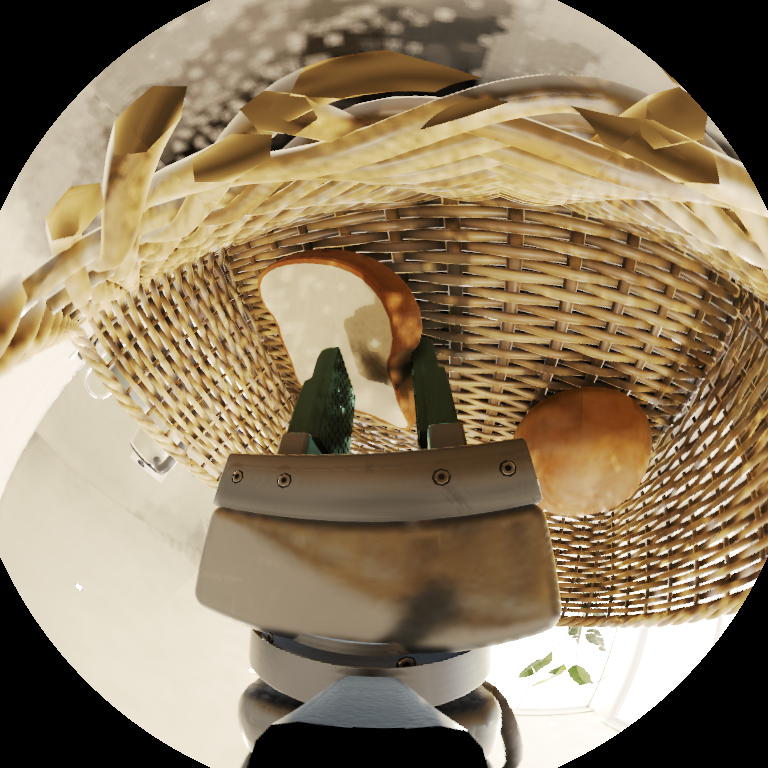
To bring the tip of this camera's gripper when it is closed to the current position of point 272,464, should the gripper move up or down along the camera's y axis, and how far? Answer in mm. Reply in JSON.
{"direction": "down", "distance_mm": 31}

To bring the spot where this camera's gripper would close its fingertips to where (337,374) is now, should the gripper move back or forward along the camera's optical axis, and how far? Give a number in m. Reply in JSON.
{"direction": "back", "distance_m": 0.018}

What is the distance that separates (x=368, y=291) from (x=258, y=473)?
0.250 ft

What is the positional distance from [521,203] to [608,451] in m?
0.104

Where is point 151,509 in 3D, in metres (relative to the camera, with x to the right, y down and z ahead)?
(-4.694, 2.534, 3.126)

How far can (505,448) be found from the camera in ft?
0.203

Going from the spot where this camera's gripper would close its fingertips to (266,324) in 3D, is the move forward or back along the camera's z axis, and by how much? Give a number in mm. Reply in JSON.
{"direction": "forward", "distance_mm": 54}

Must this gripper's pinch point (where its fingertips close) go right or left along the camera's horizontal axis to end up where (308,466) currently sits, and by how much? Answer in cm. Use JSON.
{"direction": "left", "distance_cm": 1.9}

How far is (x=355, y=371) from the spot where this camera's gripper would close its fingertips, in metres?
0.025

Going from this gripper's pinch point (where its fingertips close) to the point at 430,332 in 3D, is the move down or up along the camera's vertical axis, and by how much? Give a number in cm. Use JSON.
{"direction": "up", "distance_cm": 2.0}

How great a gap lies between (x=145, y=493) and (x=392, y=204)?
5972 mm

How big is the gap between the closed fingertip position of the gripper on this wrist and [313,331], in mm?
48

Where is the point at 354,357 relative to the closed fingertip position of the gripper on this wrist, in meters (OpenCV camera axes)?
(-0.014, -0.008, 0.009)

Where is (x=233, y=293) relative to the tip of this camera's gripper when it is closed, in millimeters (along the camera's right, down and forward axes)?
(-112, -62, 29)

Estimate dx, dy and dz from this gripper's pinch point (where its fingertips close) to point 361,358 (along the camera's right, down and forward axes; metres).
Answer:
(-0.010, -0.007, 0.004)

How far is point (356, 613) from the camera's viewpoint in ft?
0.124

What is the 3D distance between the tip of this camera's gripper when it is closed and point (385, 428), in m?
0.097

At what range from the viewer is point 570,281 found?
3.11 inches

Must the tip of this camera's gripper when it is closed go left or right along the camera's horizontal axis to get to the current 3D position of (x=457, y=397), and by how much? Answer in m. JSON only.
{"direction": "right", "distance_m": 0.048}

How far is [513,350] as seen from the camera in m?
0.114
